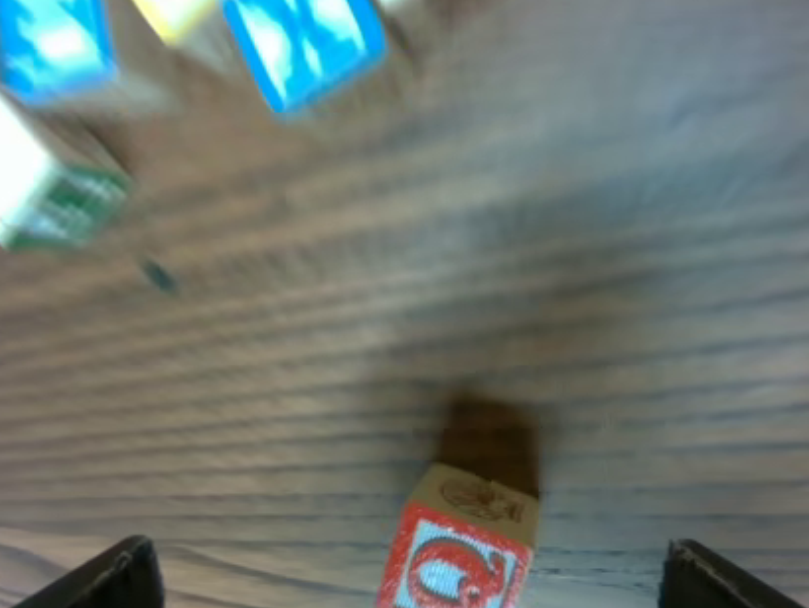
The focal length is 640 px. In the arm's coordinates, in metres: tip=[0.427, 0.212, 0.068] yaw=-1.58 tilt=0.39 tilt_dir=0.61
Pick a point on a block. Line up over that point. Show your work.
Block: pixel (462, 549)
Where the gripper would land: (473, 444)
Gap right in the picture ≈ 0.002 m
Gap up in the picture ≈ -0.015 m
Picture right, in the arm's axes = (cos(yaw), sin(yaw)) = (cos(-1.58), sin(-1.58)) = (-0.009, -1.000)
Picture up, in the arm's axes = (-sin(yaw), cos(yaw)) = (1.000, -0.009)
Move = gap right × picture right + gap up × picture up = 0.002 × (-0.009, -1.000) + (-0.015) × (1.000, -0.009) = (-0.015, -0.002) m
New position = tip + move = (0.427, 0.212) + (-0.015, -0.002) = (0.412, 0.210) m
Length of the move = √((-0.015)² + (-0.002)²) = 0.015 m
Lined up before the move (within 0.02 m)? 0.015 < 0.02, so yes
